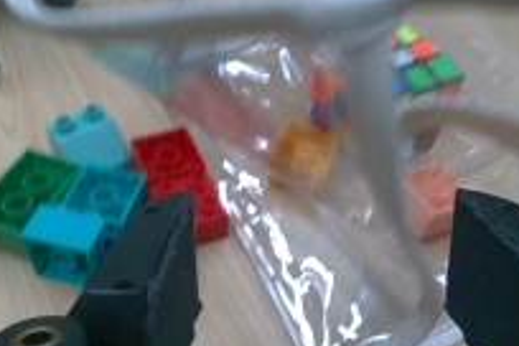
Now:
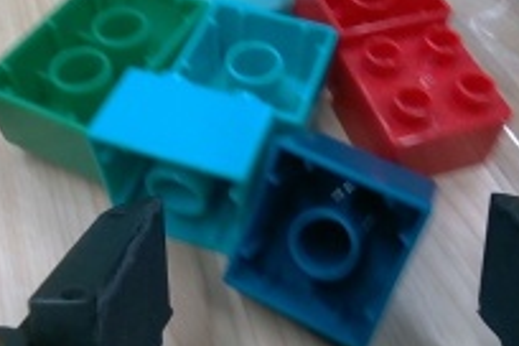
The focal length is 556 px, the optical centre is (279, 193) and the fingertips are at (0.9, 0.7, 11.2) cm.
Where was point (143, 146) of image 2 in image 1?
[46, 239]
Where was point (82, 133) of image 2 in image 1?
[18, 235]
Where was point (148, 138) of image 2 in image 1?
[48, 236]
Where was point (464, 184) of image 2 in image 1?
[215, 250]
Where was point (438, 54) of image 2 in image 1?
[196, 186]
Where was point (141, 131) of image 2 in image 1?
[45, 232]
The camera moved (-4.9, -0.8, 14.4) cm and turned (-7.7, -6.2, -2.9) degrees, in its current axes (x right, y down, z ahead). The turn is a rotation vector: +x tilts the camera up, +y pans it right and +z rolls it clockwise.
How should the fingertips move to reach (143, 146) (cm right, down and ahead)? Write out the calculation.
Match in image 1: (46, 239)
Lens distortion: small, but the point shifts too little to triangulate reliably
Depth by eye ~ 10.1 cm
Right of the camera = (x - centre x) * depth / focal length = (143 - 279) * 10.1 / 556 = -2.5 cm
Down from the camera = (y - centre y) * depth / focal length = (146 - 193) * 10.1 / 556 = -0.9 cm
From the fingertips = (right, down, depth) - fingertips = (-2.5, -0.9, 10.1) - (0.9, 0.7, 11.2) = (-3.4, -1.6, -1.1) cm
Between the fingers? maybe
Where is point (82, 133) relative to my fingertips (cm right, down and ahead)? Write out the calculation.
Match in image 1: (18, 235)
Lens distortion: small
Without the rotation = (18, 235) rotated by (7.7, 6.2, 2.9) degrees = (88, 149)
Parallax in y = 149 - 133 = 16 px
Pixels from centre = 149 - 193 = -44 px
Depth = (focal length * move down - pixels from centre * move ahead) / parallax = (556 * (-0.8) - (-44) * 14.4) / 16 = (-444.8 - (-633.6)) / 16 = 188.8 / 16 = 11.8 cm
Right of the camera = (x - centre x) * depth / focal length = (82 - 279) * 11.8 / 556 = -4.2 cm
Down from the camera = (y - centre y) * depth / focal length = (133 - 193) * 11.8 / 556 = -1.3 cm
From the fingertips = (right, down, depth) - fingertips = (-4.2, -1.3, 11.8) - (0.9, 0.7, 11.2) = (-5.1, -2.0, 0.6) cm
Between the fingers? no
